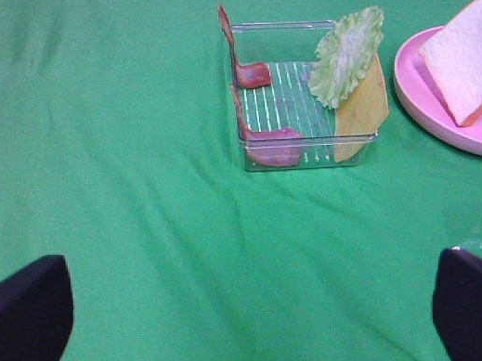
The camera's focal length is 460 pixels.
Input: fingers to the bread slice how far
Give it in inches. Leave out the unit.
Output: 17.7
